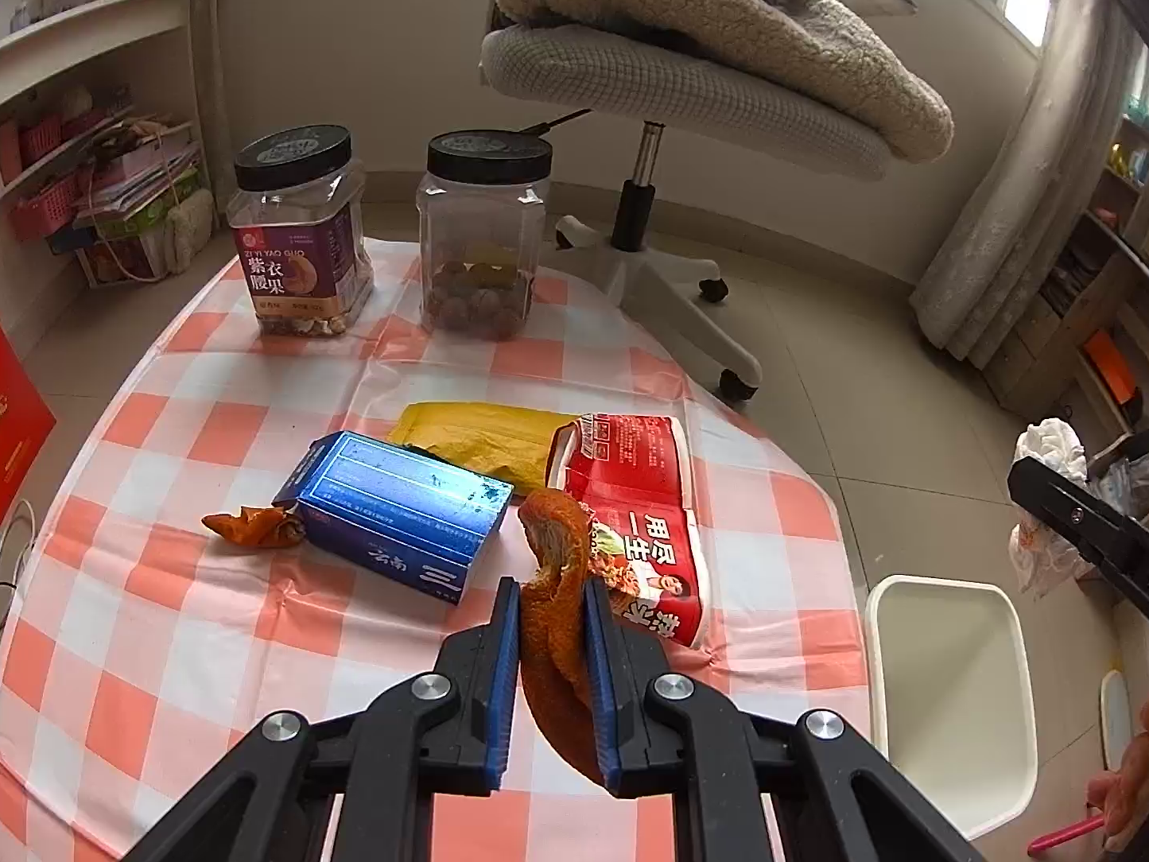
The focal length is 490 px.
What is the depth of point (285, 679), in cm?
22.2
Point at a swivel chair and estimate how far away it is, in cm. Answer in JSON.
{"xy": [643, 211], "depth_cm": 67.0}
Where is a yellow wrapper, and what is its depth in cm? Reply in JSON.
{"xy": [483, 432], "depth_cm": 31.2}
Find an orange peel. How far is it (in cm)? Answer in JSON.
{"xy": [557, 623], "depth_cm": 10.6}
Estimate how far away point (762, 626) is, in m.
0.28
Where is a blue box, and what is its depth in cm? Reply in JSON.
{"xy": [403, 512], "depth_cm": 25.1}
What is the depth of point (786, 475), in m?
0.36
